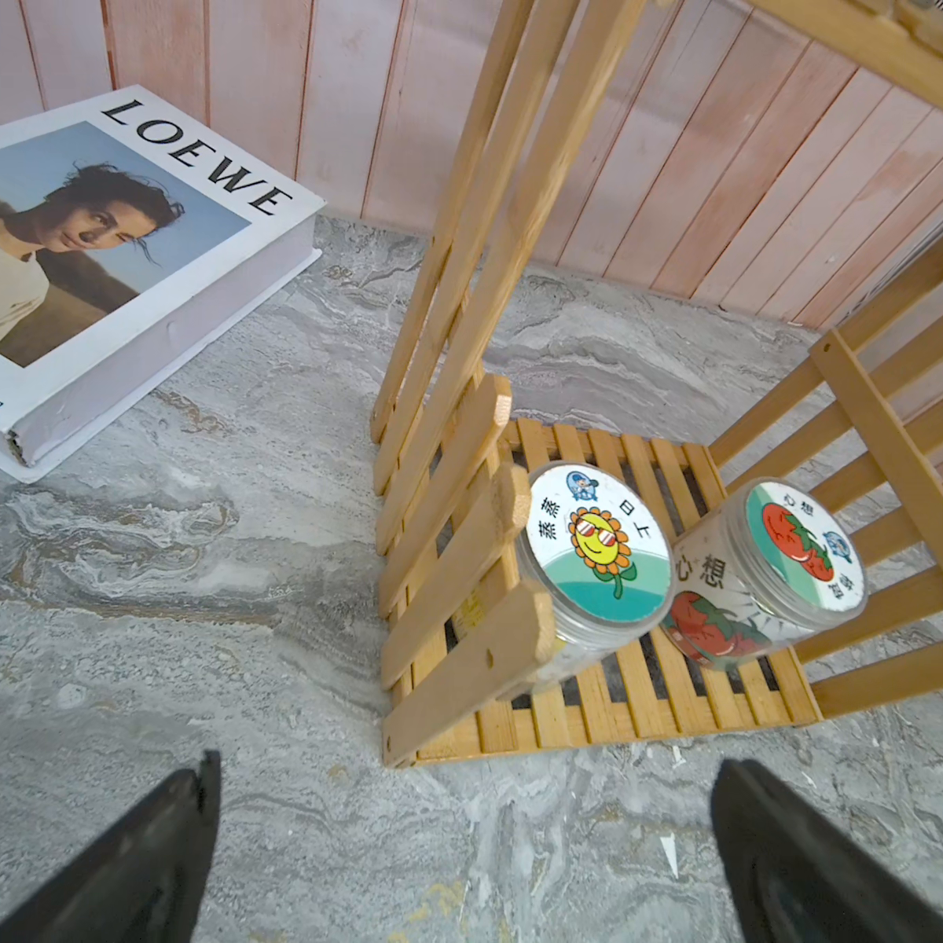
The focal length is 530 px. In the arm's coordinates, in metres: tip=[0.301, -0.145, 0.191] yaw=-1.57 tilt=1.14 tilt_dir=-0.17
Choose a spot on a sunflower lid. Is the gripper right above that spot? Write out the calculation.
Sunflower lid: pixel (596, 541)
Going straight down, the gripper lands at: (326, 851)
Offset right in the picture ≈ 0.087 m
Offset up in the picture ≈ 0.103 m
Picture right, in the arm's axes = (cos(yaw), sin(yaw)) = (cos(-1.57), sin(-1.57)) = (0.001, -1.000)
Picture up, in the arm's axes = (-sin(yaw), cos(yaw)) = (1.000, 0.001)
Move = offset right × picture right + offset up × picture up = 0.087 × (0.001, -1.000) + 0.103 × (1.000, 0.001) = (0.103, -0.087) m
New position = tip + move = (0.301, -0.145) + (0.103, -0.087) = (0.404, -0.232) m
Length of the move = √(0.103² + (-0.087)²) = 0.135 m
Lined up (within 0.02 m)? 0.135 ≥ 0.02, so no
